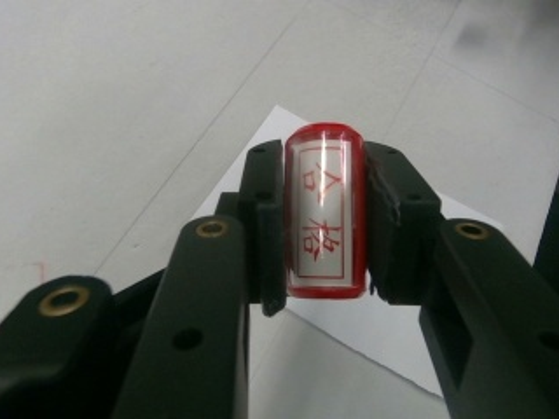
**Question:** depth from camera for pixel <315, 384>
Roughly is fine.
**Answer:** Approx. 18 centimeters

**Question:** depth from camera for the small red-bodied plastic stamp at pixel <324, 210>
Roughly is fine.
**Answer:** Approx. 10 centimeters

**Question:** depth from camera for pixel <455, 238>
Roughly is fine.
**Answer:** Approx. 8 centimeters

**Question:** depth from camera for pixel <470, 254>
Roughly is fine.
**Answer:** Approx. 7 centimeters

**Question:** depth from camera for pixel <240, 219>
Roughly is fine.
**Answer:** Approx. 9 centimeters

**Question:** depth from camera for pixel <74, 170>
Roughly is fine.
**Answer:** Approx. 21 centimeters

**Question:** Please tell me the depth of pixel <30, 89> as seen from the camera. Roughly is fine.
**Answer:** Approx. 22 centimeters

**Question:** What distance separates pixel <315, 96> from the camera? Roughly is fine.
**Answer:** Approx. 24 centimeters

